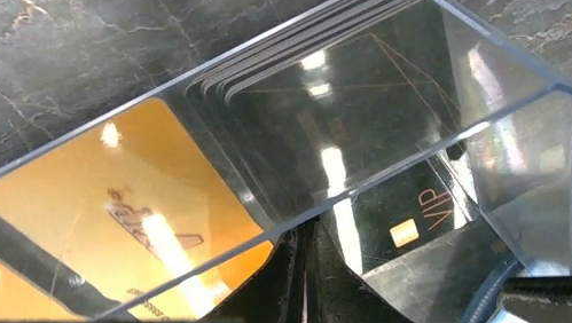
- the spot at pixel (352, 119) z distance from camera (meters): 0.144
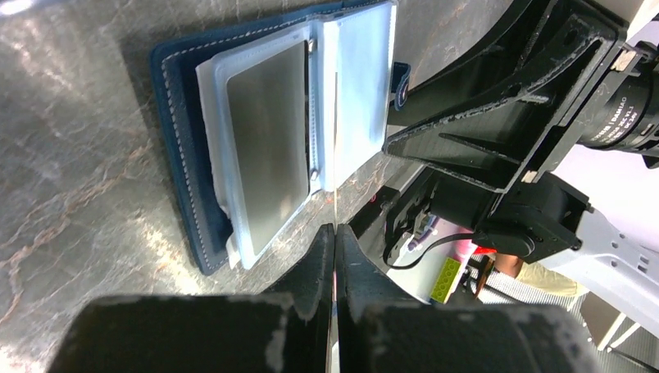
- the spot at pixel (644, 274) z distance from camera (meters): 0.312
